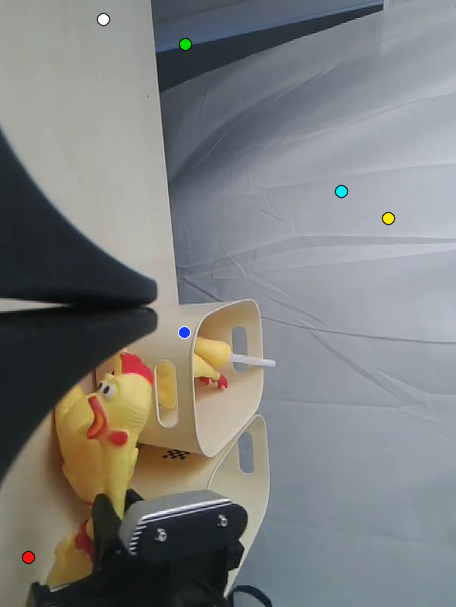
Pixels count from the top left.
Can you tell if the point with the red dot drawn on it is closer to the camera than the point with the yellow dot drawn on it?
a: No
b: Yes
b
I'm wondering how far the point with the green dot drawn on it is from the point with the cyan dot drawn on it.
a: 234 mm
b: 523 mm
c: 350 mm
b
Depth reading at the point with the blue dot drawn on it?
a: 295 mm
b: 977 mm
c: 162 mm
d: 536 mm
d
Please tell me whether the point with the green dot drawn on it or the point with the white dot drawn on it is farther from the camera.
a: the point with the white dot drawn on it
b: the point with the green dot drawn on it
b
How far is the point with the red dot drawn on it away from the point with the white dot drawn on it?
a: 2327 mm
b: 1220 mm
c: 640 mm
c
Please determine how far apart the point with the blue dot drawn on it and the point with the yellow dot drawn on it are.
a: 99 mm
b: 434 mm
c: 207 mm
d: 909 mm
b
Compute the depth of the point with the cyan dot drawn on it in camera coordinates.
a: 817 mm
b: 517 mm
a
